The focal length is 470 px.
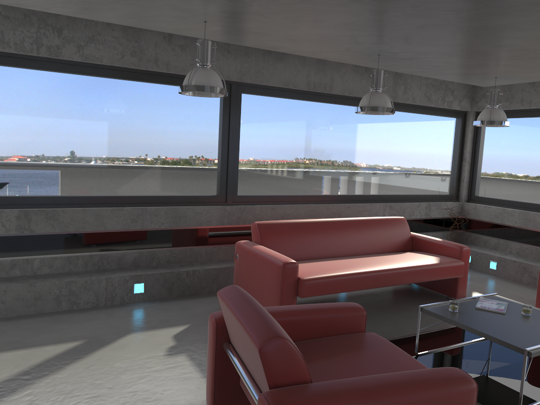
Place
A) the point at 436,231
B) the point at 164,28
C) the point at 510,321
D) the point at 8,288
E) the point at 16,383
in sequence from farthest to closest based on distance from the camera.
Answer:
the point at 436,231 > the point at 8,288 > the point at 164,28 > the point at 510,321 > the point at 16,383

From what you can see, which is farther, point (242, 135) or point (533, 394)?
point (242, 135)

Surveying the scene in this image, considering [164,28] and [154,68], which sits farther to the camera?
[154,68]

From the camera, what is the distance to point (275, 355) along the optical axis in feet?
6.53

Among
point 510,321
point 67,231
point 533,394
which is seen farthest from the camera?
point 67,231

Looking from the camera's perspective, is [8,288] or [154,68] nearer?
[8,288]

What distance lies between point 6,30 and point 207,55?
2.13 meters

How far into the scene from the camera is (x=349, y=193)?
22.2 ft

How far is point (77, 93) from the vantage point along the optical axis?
484 cm

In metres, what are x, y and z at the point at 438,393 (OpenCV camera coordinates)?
(0.75, 0.85, 2.08)

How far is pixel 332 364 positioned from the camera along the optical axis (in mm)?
2595

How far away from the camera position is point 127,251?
5.15 meters

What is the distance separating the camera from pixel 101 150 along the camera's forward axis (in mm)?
5026

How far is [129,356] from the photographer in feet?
12.1

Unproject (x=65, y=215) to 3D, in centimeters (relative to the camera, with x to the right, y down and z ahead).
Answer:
(-209, 13, 479)

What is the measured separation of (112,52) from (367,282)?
11.5 ft

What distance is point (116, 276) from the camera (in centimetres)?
482

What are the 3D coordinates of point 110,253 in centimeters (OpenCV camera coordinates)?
(-173, 56, 506)

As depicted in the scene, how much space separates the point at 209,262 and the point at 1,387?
2.71 m

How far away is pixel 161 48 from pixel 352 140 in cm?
295

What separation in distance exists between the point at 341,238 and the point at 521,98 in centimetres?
371

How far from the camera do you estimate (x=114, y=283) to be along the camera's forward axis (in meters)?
4.80

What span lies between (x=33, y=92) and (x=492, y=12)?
413 cm
